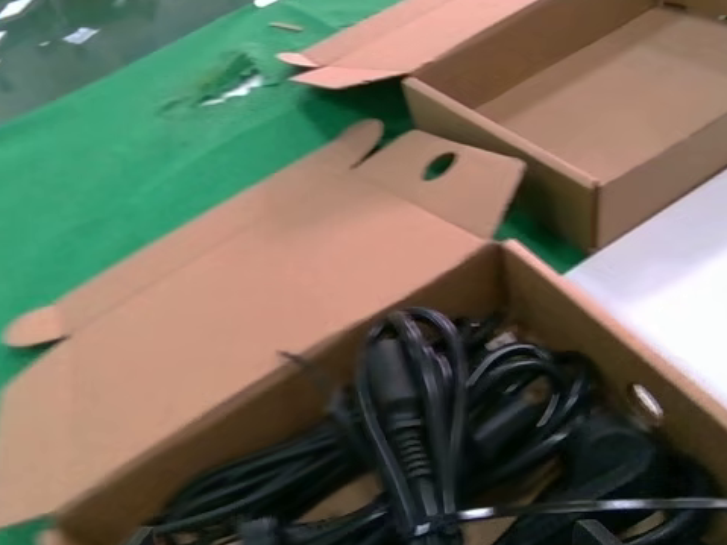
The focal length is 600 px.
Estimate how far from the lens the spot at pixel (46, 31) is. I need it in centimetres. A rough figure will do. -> About 336 centimetres from the camera.
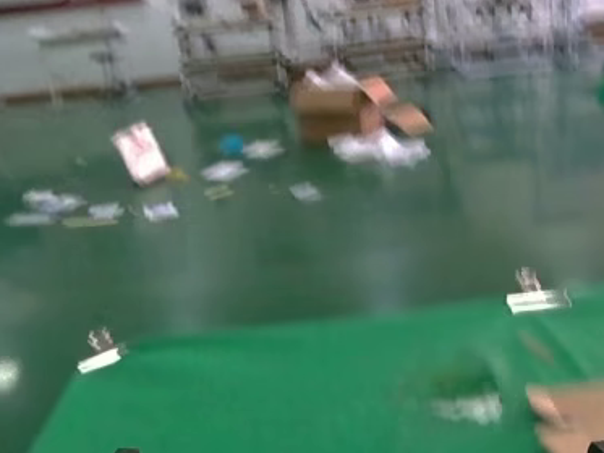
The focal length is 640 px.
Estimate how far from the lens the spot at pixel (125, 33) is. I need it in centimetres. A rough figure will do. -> About 714 centimetres from the camera.
